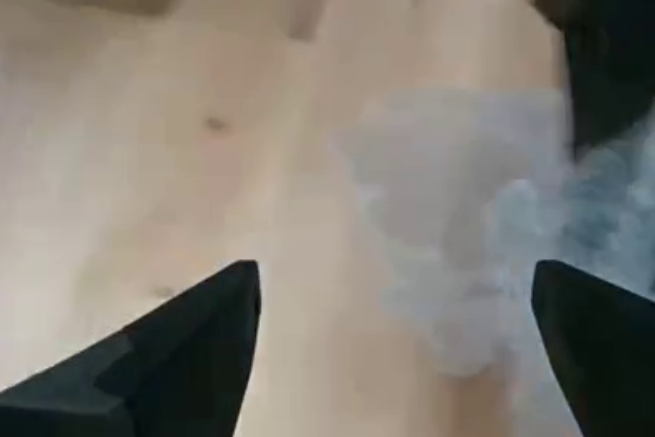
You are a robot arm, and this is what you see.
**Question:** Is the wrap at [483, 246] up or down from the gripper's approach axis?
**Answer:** down

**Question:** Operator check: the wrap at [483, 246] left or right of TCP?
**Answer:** right

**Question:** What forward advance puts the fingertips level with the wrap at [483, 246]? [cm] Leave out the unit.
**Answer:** 14.4

